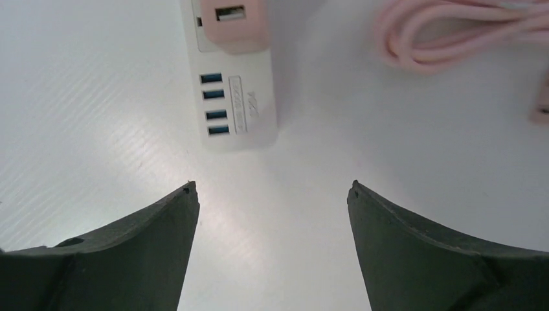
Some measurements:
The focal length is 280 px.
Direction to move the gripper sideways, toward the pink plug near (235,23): left.
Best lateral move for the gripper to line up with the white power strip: left.
